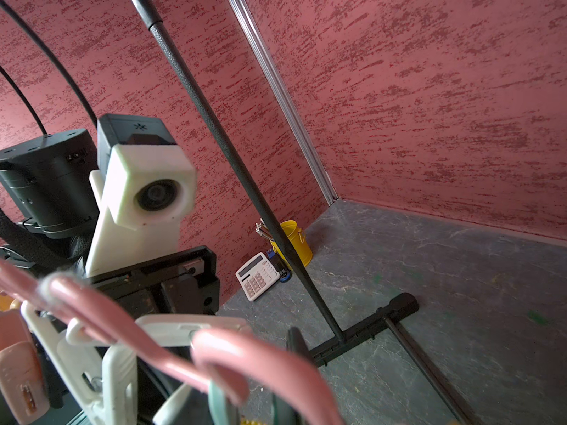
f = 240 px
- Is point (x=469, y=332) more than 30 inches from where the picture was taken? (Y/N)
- N
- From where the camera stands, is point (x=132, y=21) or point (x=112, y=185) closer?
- Point (x=112, y=185) is closest.
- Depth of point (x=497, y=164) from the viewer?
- Its depth is about 19.0 inches.
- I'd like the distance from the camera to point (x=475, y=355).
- About 15.7 inches.
